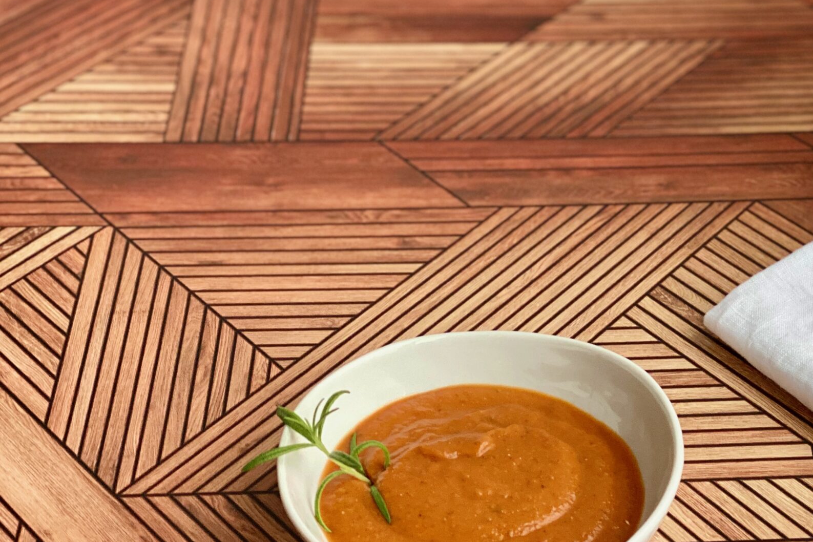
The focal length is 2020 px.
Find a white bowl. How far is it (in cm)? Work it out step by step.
Position in the image: (491, 367)
Opposite edges: (278, 481), (675, 422)
Apparent size = √((675 − 278)² + (481 − 422)²) = 401 px
True size ≈ 12.0 cm
Distance = focal length × true size ÷ apparent size = 2020 × 12.0 ÷ 401 = 60.4 cm
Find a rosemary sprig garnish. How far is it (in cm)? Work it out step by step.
Position in the image: (335, 456)
Opposite edges: (277, 411), (391, 514)
Apparent size = √((391 − 277)² + (514 − 411)²) = 154 px
True size ≈ 4.4 cm
Distance = focal length × true size ÷ apparent size = 2020 × 4.4 ÷ 154 = 57.7 cm
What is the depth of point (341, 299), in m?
0.69
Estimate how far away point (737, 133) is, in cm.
78.7
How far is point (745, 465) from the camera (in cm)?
62.9
